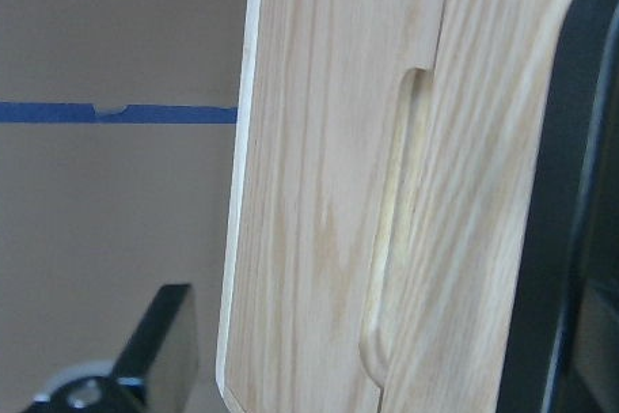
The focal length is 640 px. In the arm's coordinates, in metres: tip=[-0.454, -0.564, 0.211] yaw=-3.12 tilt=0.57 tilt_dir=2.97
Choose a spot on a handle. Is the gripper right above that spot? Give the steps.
Handle: at (587, 231)
Spot straight below the gripper: (154, 119)
Gap right in the image ~ 0.024 m
Gap up in the image ~ 0.027 m (measured in the arm's xy plane; from this camera angle, the point appears below the landing spot)
Image right, in the arm's axes = (cos(yaw), sin(yaw)) = (cos(-3.12), sin(-3.12)) = (-1.000, -0.022)
Image up, in the arm's axes = (-sin(yaw), cos(yaw)) = (0.022, -1.000)
Move = gap right * image right + gap up * image up = 0.024 * (-1.000, -0.022) + 0.027 * (0.022, -1.000) = (-0.023, -0.028) m
New position = tip + move = (-0.454, -0.564) + (-0.023, -0.028) = (-0.477, -0.592) m
Distance to move = sqrt((-0.023)**2 + (-0.028)**2) = 0.036 m
Lined up (within 0.02 m)? 0.036 >= 0.02, so no
